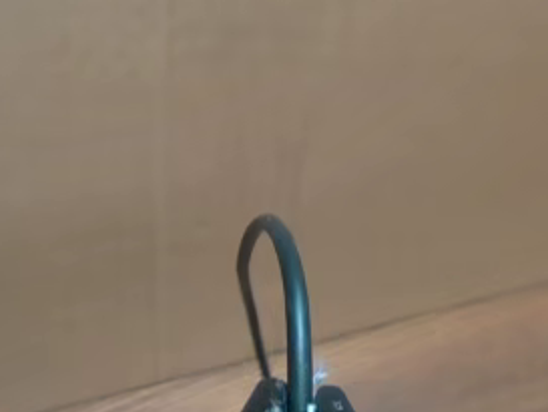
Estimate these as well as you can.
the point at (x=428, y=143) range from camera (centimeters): 67.2
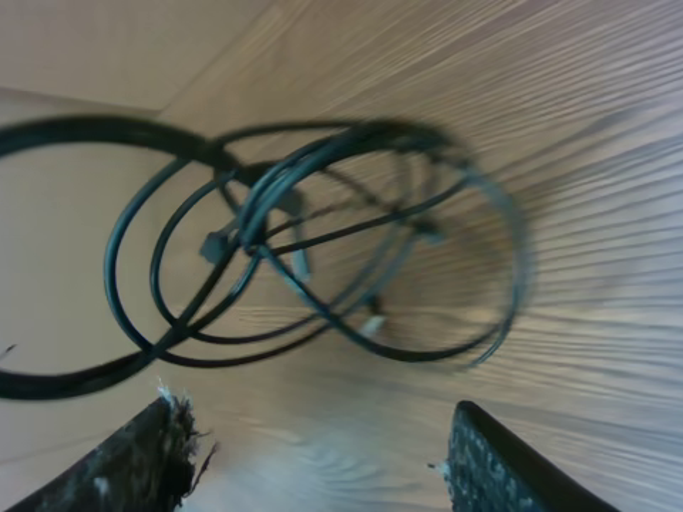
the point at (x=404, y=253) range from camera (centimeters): 42.4
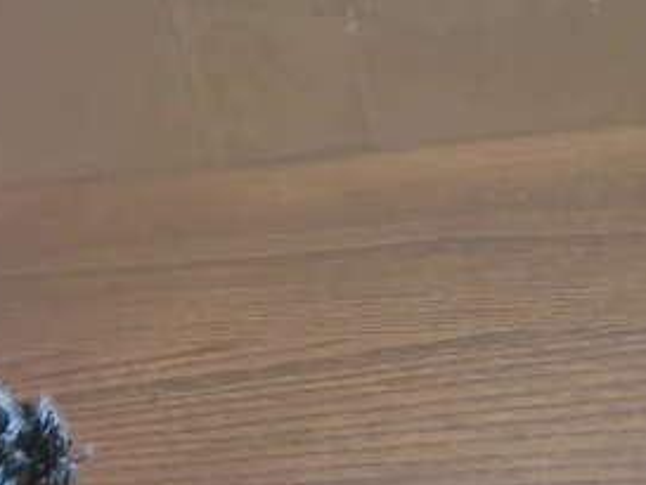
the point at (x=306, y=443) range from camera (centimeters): 37.5
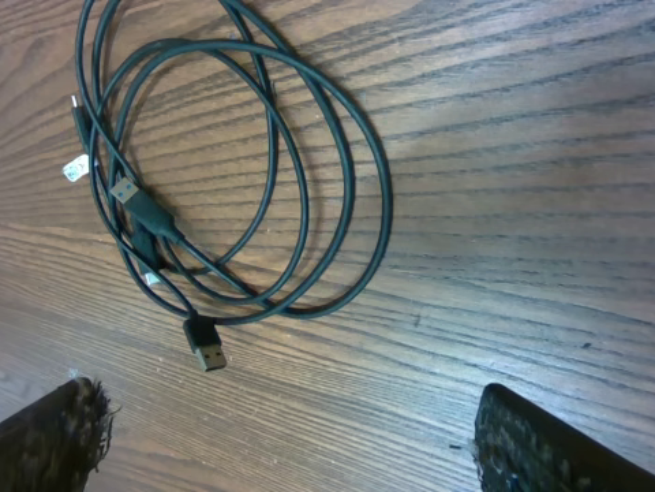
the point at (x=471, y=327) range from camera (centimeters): 18.2
